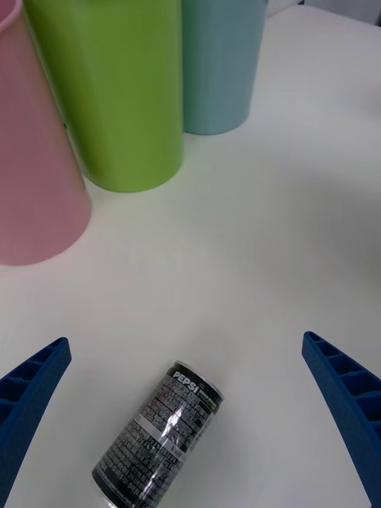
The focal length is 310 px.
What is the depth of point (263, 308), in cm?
32.7
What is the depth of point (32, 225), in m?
0.324
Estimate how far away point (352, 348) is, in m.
0.302
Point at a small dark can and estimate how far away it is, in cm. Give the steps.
Position in the image: (157, 436)
Opposite edges: (129, 421), (184, 462)
Apparent size = sqrt((184 - 129)^2 + (462 - 421)^2) = 69 px
Physical size: about 5.1 cm
Depth = focal length * physical size / apparent size = 310 * 5.1 / 69 = 22.9 cm
